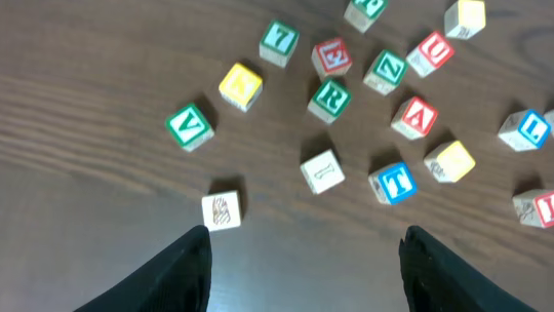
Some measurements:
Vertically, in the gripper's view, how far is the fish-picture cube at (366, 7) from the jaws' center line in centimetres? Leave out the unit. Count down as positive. -3.3
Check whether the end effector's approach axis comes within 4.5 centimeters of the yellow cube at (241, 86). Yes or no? No
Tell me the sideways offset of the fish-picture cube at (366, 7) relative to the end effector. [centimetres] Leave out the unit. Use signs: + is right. 6.4
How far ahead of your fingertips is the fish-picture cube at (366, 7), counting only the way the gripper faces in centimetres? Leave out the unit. 28.8
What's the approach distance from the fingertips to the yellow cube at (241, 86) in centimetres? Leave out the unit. 22.3
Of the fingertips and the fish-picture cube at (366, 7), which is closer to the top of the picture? The fish-picture cube at (366, 7)
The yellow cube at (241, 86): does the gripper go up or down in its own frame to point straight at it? down
